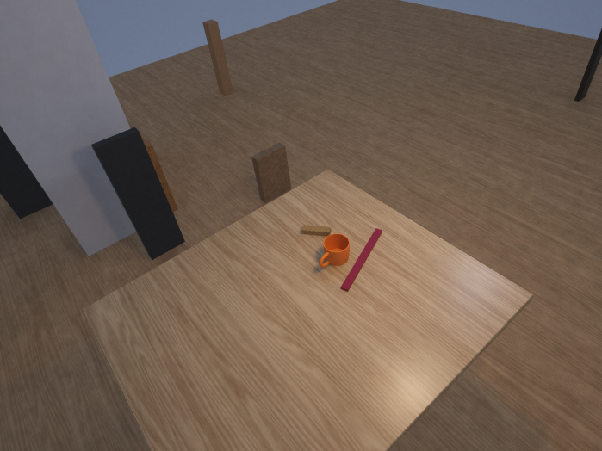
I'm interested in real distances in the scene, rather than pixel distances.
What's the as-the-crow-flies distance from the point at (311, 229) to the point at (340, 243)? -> 4.5 inches.
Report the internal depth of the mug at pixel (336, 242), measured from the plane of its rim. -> 2.3 inches.
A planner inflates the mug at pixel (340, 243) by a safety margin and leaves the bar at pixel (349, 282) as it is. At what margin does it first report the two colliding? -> 1.0 inches.
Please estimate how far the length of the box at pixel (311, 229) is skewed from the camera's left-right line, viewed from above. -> 13°.
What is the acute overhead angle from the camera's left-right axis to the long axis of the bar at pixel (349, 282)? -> 60°.
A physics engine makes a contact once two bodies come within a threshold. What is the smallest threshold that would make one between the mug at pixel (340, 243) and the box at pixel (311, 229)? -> 2.1 inches.
